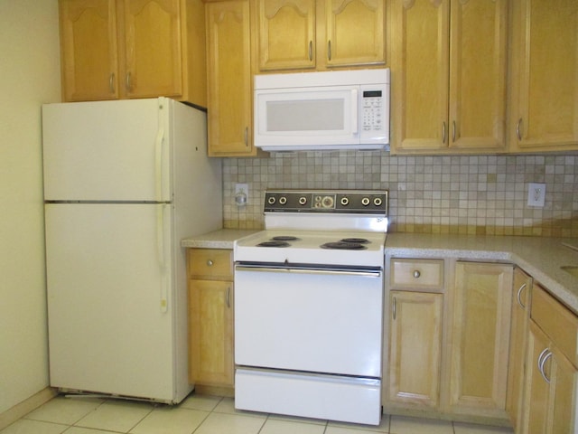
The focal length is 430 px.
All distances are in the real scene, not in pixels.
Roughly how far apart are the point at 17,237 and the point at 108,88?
908 mm

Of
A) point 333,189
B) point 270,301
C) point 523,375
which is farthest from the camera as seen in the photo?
point 333,189

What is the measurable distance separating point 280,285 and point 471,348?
92 cm

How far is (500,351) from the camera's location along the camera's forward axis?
1896mm

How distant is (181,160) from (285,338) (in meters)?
1.02

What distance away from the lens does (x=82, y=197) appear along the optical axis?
2.14 meters

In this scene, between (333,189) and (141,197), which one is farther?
(333,189)

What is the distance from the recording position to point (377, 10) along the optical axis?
2162mm

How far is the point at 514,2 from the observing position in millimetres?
2018

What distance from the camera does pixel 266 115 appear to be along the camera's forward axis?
88.3 inches

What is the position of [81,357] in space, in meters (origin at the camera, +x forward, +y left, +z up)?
(2.21, 1.08, -0.73)

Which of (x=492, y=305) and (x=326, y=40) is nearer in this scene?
(x=492, y=305)

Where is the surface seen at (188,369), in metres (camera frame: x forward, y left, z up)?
(2.24, 0.53, -0.80)

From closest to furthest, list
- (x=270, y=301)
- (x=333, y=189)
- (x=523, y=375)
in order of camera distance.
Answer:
(x=523, y=375) → (x=270, y=301) → (x=333, y=189)

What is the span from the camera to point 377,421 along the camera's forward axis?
1970 mm

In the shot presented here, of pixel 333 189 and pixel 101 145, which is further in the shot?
pixel 333 189

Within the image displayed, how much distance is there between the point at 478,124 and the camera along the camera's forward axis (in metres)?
2.10

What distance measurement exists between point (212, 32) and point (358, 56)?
2.72ft

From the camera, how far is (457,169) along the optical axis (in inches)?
94.0

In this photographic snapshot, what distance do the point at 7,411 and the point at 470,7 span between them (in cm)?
296

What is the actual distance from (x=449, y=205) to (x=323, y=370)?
1.15m

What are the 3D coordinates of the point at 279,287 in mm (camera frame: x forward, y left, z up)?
(2027, 45, -334)

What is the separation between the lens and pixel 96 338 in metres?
2.19
